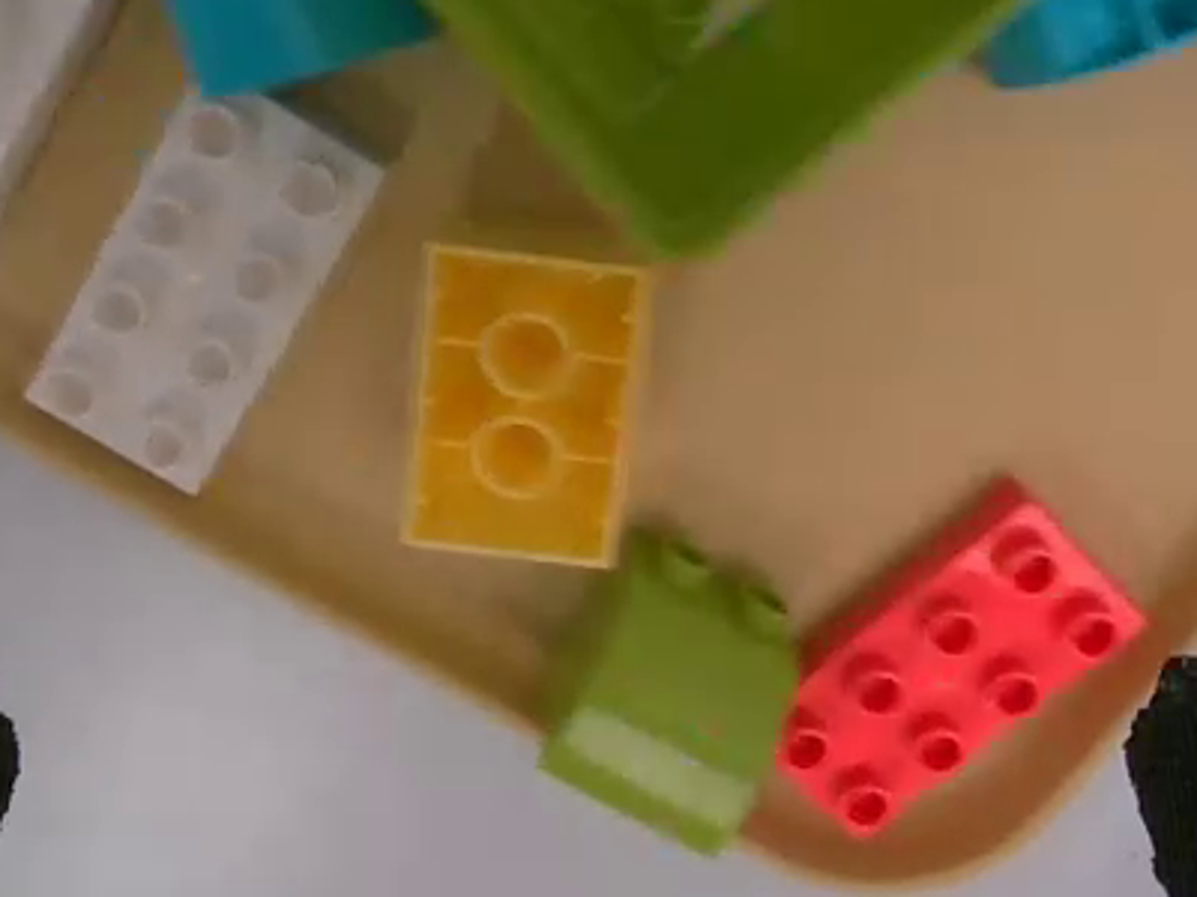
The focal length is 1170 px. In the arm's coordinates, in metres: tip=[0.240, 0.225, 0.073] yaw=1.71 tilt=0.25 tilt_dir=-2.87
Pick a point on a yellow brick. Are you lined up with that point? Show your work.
Yellow brick: at (522, 402)
Where the gripper would land: (584, 416)
Error right in the image ≈ -0.009 m
Error up in the image ≈ 0.001 m
Image right, in the arm's axes = (cos(yaw), sin(yaw)) = (cos(1.71), sin(1.71)) = (-0.139, 0.990)
Image up, in the arm's axes = (-sin(yaw), cos(yaw)) = (-0.990, -0.139)
Move = error right × image right + error up × image up = -0.009 × (-0.139, 0.990) + 0.001 × (-0.990, -0.139) = (0.000, -0.009) m
Target = tip + move = (0.240, 0.225) + (0.000, -0.009) = (0.240, 0.216) m
Length of the move = √(0.000² + (-0.009)²) = 0.009 m
Lined up (within 0.02 m)? 0.009 < 0.02, so yes
